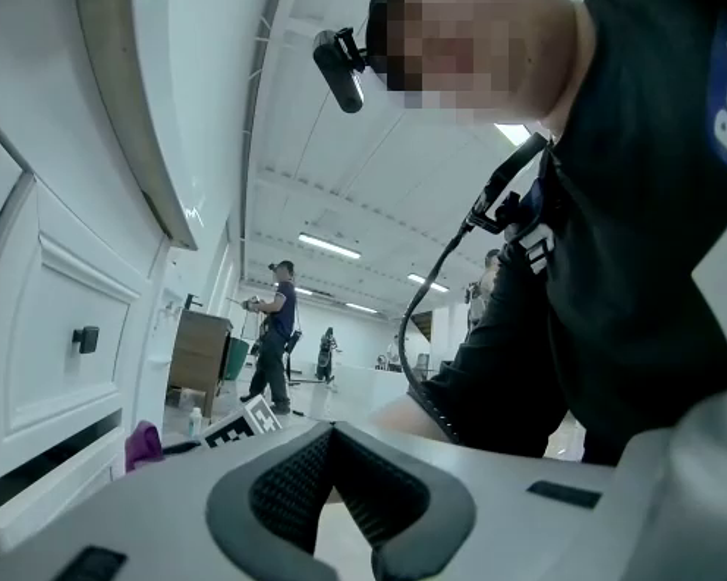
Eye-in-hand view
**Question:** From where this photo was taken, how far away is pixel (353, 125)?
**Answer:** Somewhere near 224.5 centimetres.

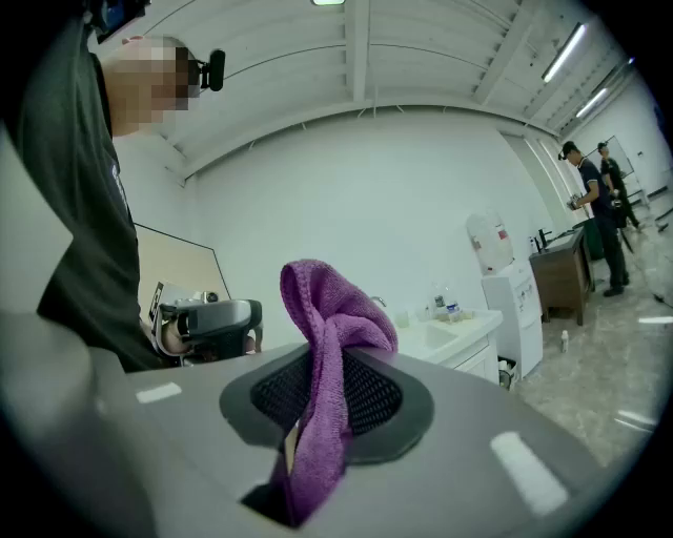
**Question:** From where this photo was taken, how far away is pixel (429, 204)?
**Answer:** Somewhere near 113.2 centimetres.

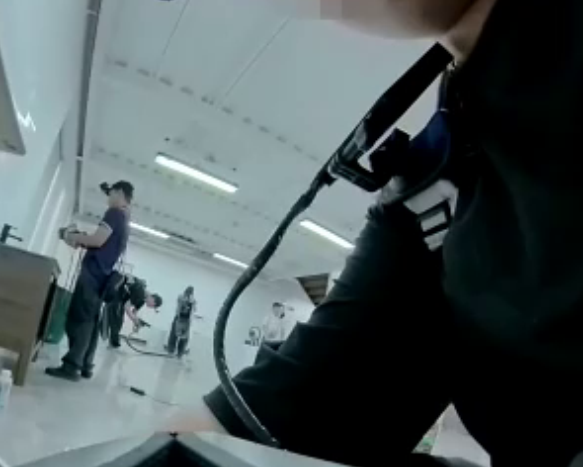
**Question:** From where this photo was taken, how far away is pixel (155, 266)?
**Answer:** Somewhere near 439.8 centimetres.

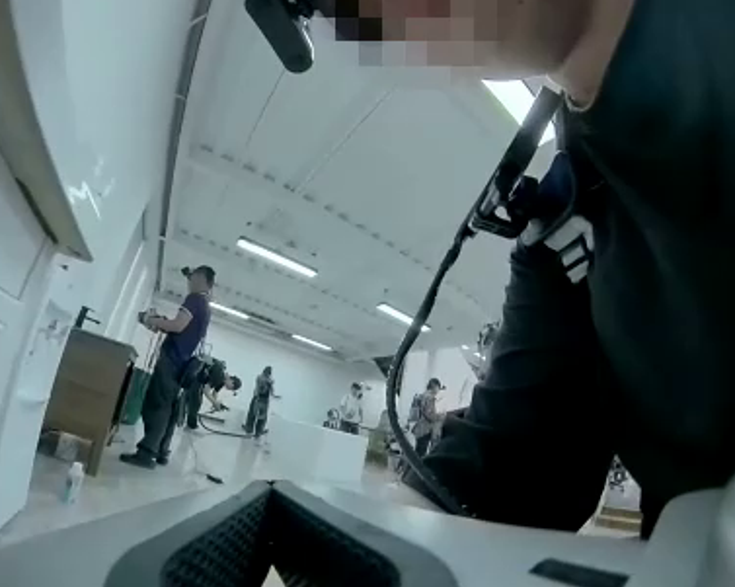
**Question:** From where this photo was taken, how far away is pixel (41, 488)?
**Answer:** Somewhere near 52.3 centimetres.

